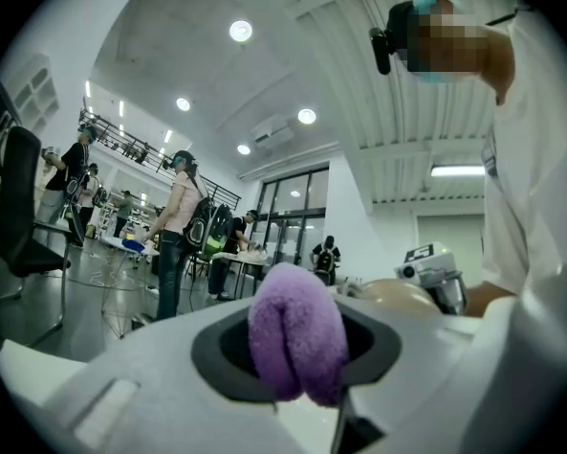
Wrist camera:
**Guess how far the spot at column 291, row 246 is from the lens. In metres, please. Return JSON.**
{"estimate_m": 4.744}

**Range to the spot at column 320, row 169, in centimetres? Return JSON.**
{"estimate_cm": 484.6}

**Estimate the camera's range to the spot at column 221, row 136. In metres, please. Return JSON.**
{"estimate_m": 5.089}

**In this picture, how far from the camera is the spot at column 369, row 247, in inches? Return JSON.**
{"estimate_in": 119.3}

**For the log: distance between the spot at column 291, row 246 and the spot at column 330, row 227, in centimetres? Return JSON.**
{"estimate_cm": 155.1}

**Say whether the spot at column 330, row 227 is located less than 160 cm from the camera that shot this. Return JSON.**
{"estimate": false}

